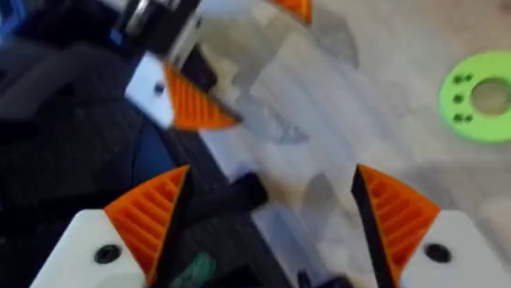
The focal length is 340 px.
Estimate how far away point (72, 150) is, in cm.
193.9
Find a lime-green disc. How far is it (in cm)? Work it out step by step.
Pixel: (506, 65)
Opposite edges: (495, 51), (495, 142)
Apparent span = 142 − 51 = 91 px
Physical span ≈ 8.5 cm
Depth = focal length × physical span / apparent span = 340 × 8.5 / 91 = 31.8 cm
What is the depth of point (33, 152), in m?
2.09
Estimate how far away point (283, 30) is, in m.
0.42
